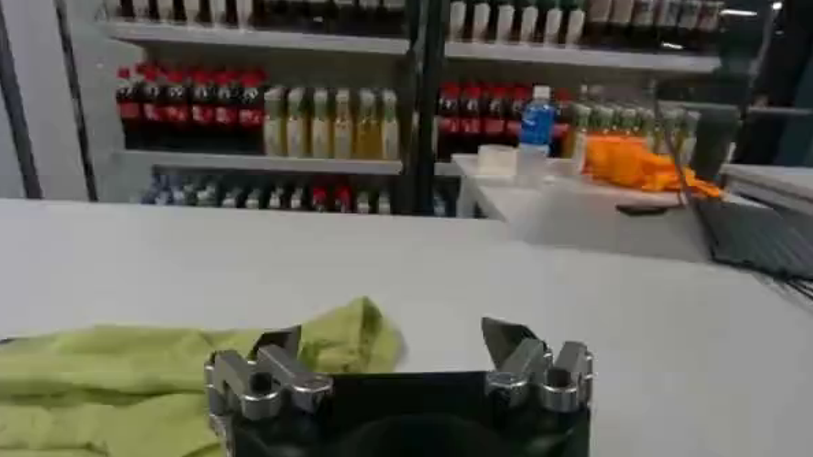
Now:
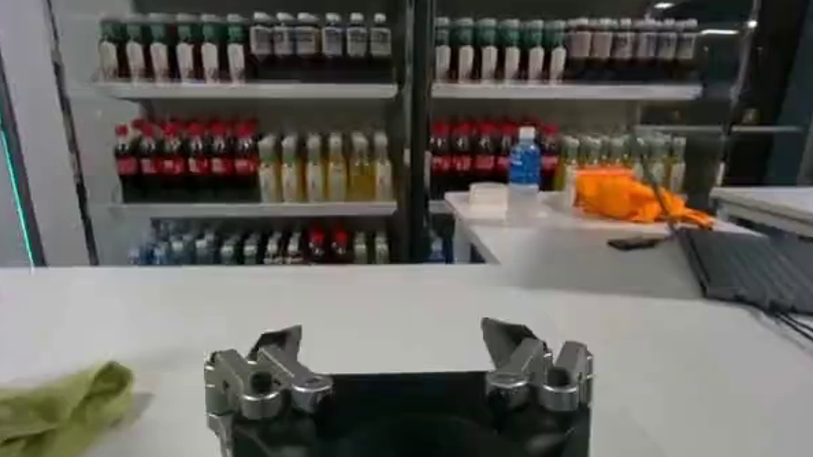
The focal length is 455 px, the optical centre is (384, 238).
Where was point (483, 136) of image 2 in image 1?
[494, 99]
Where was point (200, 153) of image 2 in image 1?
[204, 102]
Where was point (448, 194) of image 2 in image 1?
[455, 156]
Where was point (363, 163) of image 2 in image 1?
[370, 120]
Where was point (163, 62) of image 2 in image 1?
[168, 2]
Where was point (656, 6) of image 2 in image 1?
out of view
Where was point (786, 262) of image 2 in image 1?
[795, 233]
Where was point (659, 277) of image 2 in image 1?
[667, 241]
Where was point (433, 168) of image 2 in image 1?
[441, 130]
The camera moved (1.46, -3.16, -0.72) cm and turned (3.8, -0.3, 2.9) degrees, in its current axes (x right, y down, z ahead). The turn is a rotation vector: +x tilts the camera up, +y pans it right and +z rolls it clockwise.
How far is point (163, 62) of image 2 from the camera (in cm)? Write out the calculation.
Match in image 1: (168, 2)
Lens distortion: small
Corrected for the turn = (168, 2) rotated by (-3.8, 0.3, -2.9) degrees = (167, 50)
Parallax in y = 50 - 62 = -12 px
Pixels from centre = 50 - 238 = -188 px
Depth = (focal length × move down - pixels from centre × move ahead) / parallax = (455 × (-3.16) - (-188) × (-0.72)) / (-12) = (-1437.8 - 135.36) / (-12) = -1573.16 / (-12) = 131.1 cm
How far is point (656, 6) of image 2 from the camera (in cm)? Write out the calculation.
Match in image 1: out of view, so can't triangulate
Depth by eye ≈ 155.5 cm
